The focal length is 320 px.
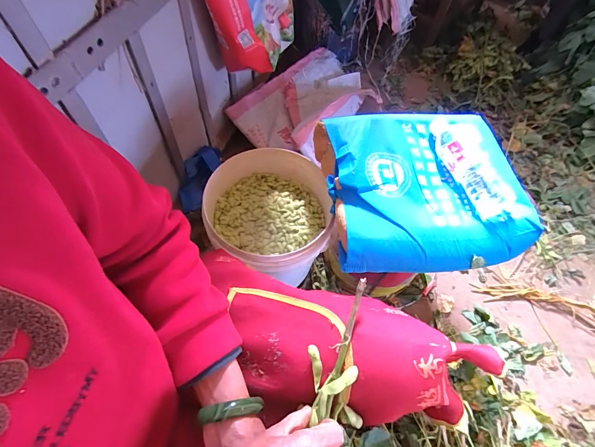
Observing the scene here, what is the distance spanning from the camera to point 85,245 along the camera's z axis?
0.679ft

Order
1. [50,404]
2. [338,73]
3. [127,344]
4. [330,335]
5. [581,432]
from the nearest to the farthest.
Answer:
[50,404]
[127,344]
[330,335]
[581,432]
[338,73]

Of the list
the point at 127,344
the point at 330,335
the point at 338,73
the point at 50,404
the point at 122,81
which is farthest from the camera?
the point at 338,73

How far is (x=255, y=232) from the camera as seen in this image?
681 mm

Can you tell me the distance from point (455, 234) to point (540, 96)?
1.068 m

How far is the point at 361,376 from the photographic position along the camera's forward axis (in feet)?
1.156

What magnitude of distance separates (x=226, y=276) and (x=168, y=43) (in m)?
0.556

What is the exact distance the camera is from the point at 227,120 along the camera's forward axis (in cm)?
101.4

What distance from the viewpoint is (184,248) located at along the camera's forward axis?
1.173 ft

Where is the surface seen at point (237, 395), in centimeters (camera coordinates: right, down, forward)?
(-6.1, 17.4, 32.7)

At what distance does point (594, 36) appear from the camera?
105.8 cm

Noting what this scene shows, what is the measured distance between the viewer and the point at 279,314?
39.6 cm

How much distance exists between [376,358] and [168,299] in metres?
0.231

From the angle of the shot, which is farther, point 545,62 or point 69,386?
point 545,62

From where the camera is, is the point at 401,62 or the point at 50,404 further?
the point at 401,62

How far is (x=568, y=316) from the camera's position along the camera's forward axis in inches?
34.18

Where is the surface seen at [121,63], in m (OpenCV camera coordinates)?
(-0.301, -0.272, 0.550)

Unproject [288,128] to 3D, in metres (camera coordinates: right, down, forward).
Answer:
(-0.031, -0.329, 1.113)

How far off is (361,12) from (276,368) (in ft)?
3.866

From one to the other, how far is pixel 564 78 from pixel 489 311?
0.938 metres

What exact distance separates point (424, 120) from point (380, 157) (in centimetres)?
14.0

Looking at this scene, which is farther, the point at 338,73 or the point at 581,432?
the point at 338,73

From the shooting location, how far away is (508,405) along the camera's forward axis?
2.480 feet
